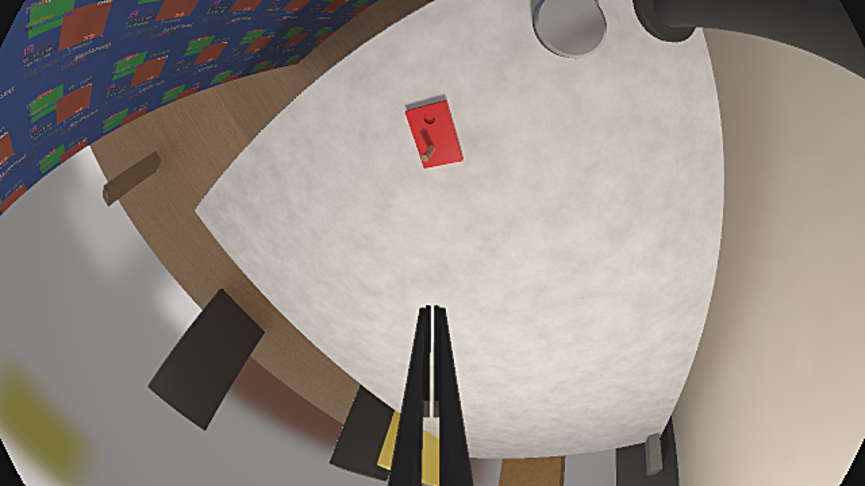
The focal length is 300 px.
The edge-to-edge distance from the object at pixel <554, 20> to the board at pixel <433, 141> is 143 mm.
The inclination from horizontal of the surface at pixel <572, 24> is 0°.
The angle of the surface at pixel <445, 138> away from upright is 90°.
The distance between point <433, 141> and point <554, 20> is 222 mm.
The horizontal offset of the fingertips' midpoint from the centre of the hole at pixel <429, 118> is 73 mm.
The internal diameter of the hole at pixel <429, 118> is 15 mm.
